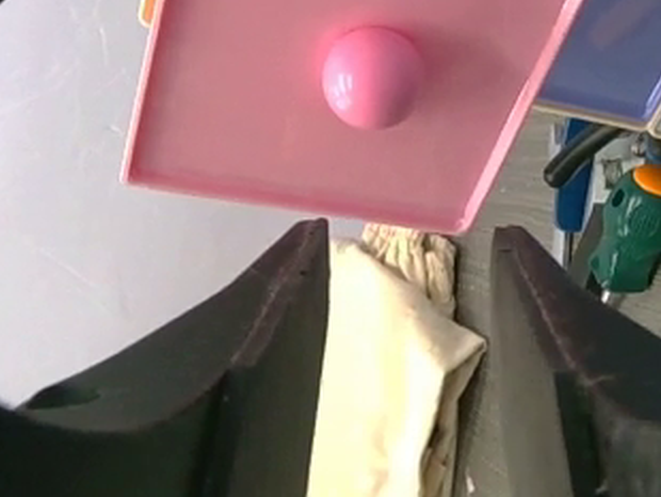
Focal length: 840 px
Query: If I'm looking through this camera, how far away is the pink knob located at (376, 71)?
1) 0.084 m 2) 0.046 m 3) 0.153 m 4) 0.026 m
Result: 3) 0.153 m
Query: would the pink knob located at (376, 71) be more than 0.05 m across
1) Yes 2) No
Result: 2) No
